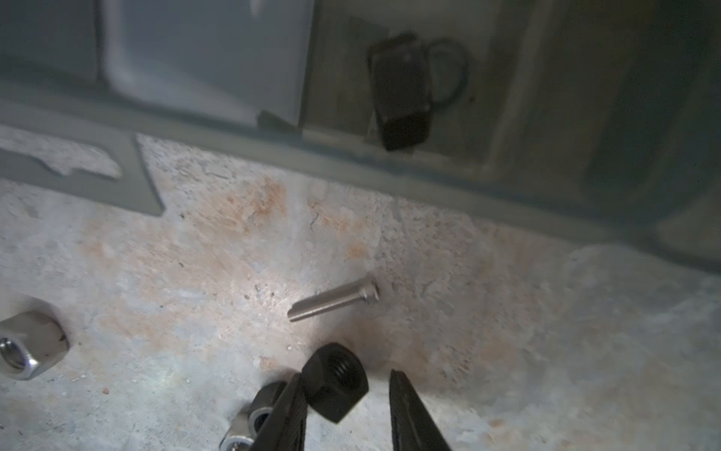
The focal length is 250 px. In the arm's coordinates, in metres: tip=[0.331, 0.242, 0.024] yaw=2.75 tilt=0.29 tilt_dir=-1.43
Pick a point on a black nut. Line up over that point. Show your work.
Black nut: at (335, 382)
Going straight down, the gripper lands at: (345, 386)
Error right in the picture ≈ -0.002 m
Error up in the picture ≈ 0.008 m
Picture right, in the arm's axes = (cos(yaw), sin(yaw)) = (cos(2.75), sin(2.75)) = (-0.924, 0.382)
Picture up, in the arm's axes = (-sin(yaw), cos(yaw)) = (-0.382, -0.924)
Move = error right × picture right + error up × picture up = -0.002 × (-0.924, 0.382) + 0.008 × (-0.382, -0.924) = (-0.001, -0.008) m
Goal = tip + move = (0.331, 0.242) + (-0.001, -0.008) = (0.330, 0.234) m
Distance to move = √((-0.001)² + (-0.008)²) = 0.008 m
Lined up before moving (within 0.02 m)? 0.008 < 0.02, so yes
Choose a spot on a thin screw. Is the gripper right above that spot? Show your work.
Thin screw: at (334, 297)
Going straight down, the gripper lands at: (345, 386)
Error right in the picture ≈ -0.005 m
Error up in the picture ≈ 0.031 m
Picture right, in the arm's axes = (cos(yaw), sin(yaw)) = (cos(2.75), sin(2.75)) = (-0.924, 0.382)
Picture up, in the arm's axes = (-sin(yaw), cos(yaw)) = (-0.382, -0.924)
Move = error right × picture right + error up × picture up = -0.005 × (-0.924, 0.382) + 0.031 × (-0.382, -0.924) = (-0.007, -0.031) m
Goal = tip + move = (0.331, 0.242) + (-0.007, -0.031) = (0.324, 0.211) m
Distance to move = √((-0.007)² + (-0.031)²) = 0.032 m
Lined up (within 0.02 m)? 0.032 ≥ 0.02, so no
